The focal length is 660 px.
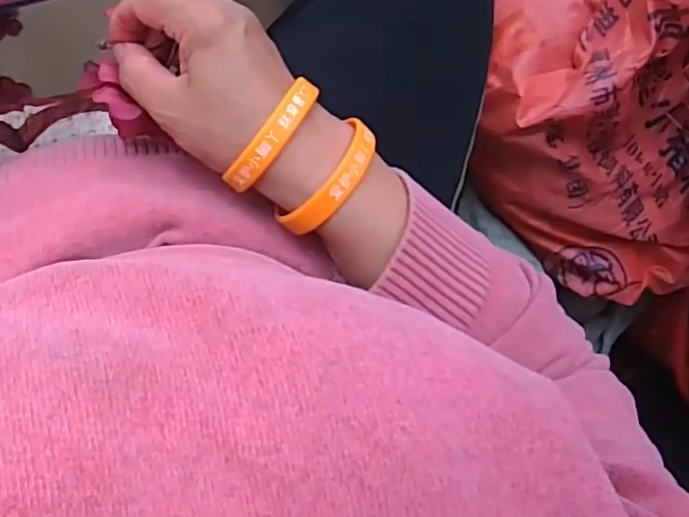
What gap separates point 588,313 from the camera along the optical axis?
0.95 meters

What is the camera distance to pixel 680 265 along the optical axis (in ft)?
2.55

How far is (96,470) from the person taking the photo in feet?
0.49

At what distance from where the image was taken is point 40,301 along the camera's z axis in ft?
0.62

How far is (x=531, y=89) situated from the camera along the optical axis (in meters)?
0.66

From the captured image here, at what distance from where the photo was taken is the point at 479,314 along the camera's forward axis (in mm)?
329

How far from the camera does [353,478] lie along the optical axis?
172 mm

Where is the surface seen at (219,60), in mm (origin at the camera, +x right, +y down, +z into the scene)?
(-51, -85, 273)

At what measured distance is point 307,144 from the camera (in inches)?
11.50

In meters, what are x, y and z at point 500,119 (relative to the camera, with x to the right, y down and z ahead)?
(0.172, -0.138, 0.669)

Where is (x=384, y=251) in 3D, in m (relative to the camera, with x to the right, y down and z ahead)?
(0.020, -0.003, 0.316)

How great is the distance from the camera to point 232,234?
0.999 feet
